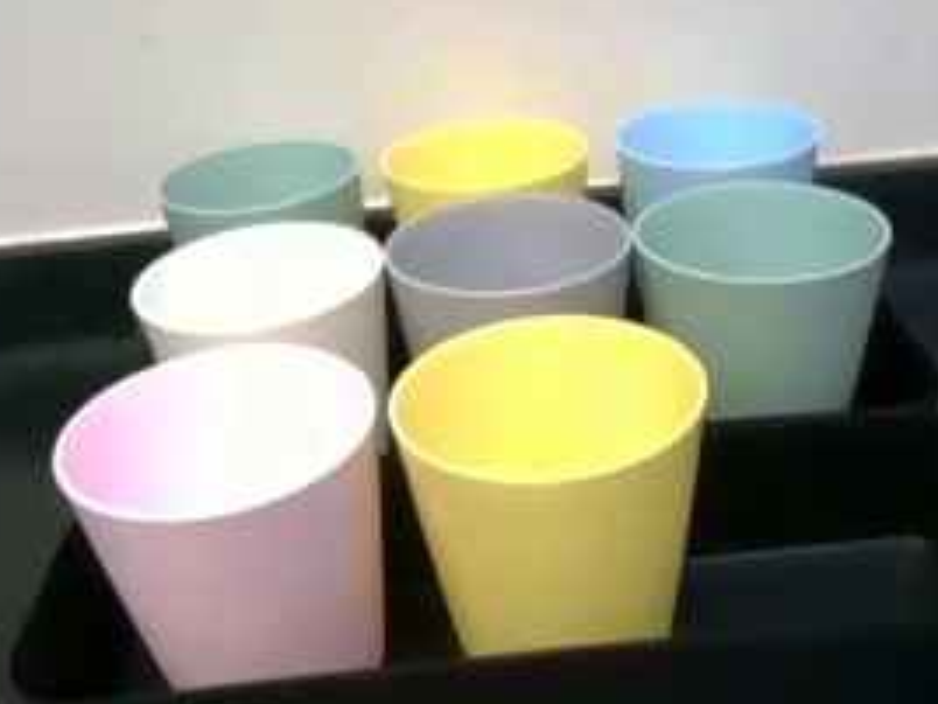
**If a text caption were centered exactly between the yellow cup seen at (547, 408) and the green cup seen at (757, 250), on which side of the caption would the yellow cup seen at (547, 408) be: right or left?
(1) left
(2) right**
(1) left

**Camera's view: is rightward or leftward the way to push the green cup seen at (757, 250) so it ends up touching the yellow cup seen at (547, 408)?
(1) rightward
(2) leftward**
(2) leftward

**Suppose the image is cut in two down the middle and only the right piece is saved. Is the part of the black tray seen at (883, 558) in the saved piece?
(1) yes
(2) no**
(1) yes

